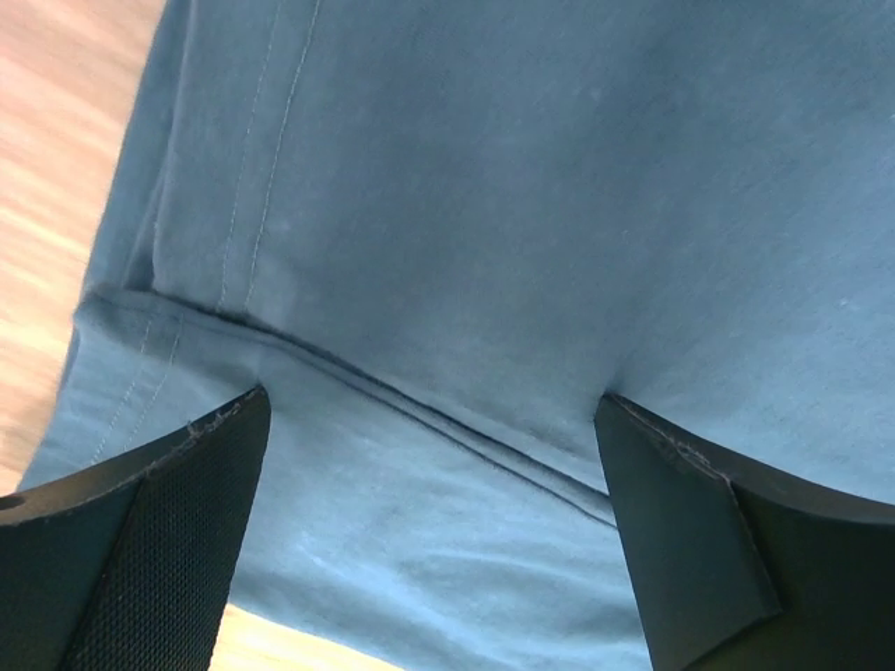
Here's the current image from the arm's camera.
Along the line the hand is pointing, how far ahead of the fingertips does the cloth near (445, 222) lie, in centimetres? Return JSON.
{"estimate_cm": 2}

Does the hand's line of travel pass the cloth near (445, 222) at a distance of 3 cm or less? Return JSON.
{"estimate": false}

